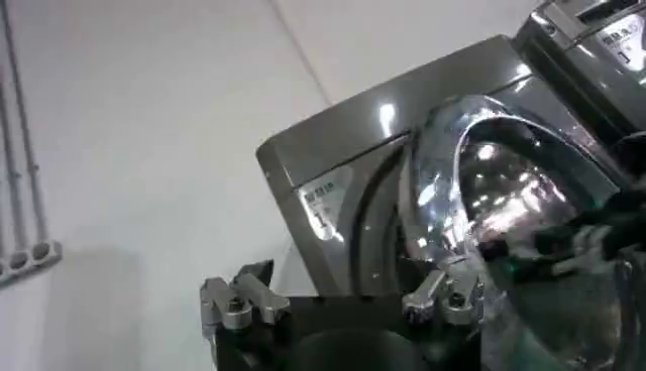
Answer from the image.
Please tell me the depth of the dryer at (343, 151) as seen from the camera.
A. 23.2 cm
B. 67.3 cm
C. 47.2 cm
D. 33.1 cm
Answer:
B
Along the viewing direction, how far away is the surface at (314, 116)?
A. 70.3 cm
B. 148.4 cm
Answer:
A
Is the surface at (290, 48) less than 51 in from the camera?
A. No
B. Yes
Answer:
A
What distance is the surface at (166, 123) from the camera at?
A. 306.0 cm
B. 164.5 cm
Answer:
B
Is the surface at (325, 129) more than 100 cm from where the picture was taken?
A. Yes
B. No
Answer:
B
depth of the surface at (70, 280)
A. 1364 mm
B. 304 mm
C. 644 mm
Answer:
A
